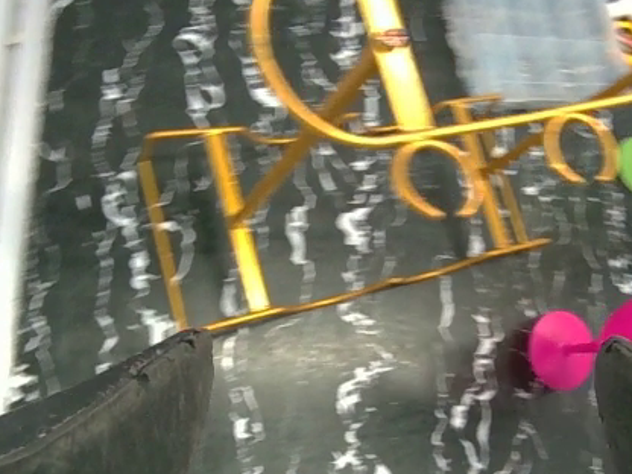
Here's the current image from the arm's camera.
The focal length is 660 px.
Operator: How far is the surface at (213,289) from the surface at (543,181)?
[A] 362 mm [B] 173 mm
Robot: A
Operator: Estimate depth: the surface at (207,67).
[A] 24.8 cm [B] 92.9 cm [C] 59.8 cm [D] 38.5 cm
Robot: C
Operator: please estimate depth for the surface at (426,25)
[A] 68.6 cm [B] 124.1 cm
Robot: A
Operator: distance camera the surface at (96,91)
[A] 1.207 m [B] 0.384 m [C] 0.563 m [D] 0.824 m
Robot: C
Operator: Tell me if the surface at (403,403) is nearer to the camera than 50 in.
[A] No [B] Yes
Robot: B
